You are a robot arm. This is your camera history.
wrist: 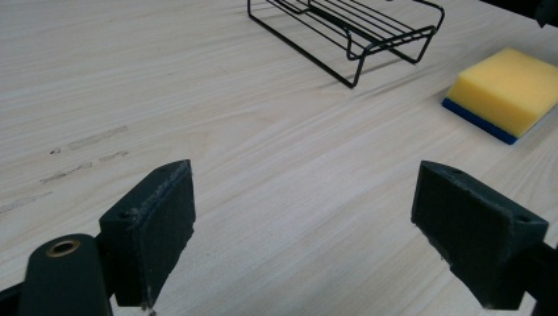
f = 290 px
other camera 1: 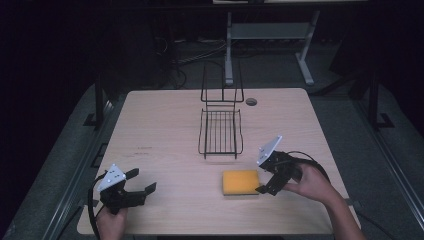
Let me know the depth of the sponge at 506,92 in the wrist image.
239mm.
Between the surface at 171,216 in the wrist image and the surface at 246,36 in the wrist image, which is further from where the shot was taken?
The surface at 246,36 in the wrist image.
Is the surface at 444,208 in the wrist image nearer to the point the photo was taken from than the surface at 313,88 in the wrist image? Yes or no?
Yes.
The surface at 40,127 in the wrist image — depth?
216mm.
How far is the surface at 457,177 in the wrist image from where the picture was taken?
82mm.
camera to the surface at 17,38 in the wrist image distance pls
297mm.
